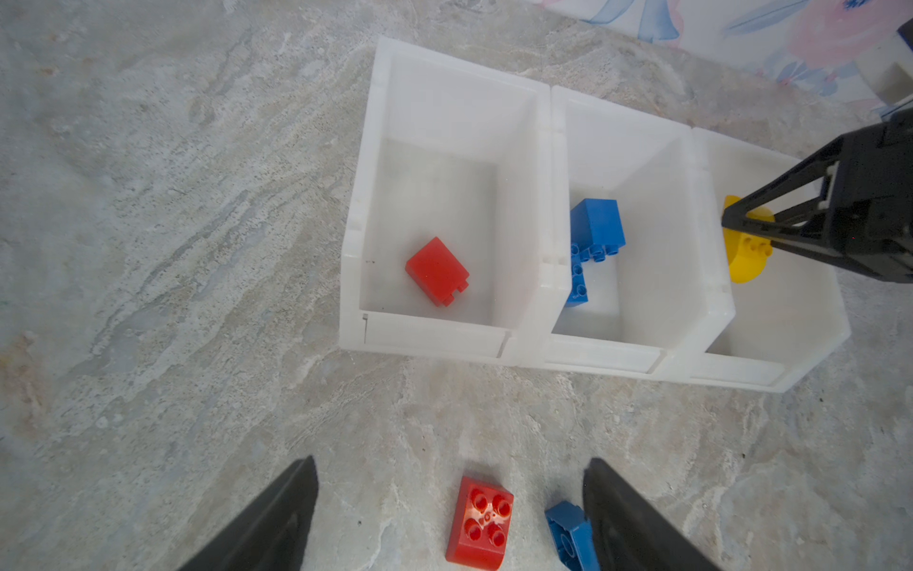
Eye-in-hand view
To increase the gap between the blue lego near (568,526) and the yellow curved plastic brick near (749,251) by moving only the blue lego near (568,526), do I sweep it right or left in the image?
left
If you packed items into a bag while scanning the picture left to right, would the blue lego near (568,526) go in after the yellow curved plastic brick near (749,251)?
no
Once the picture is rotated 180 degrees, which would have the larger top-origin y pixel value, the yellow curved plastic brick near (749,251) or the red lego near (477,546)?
the yellow curved plastic brick
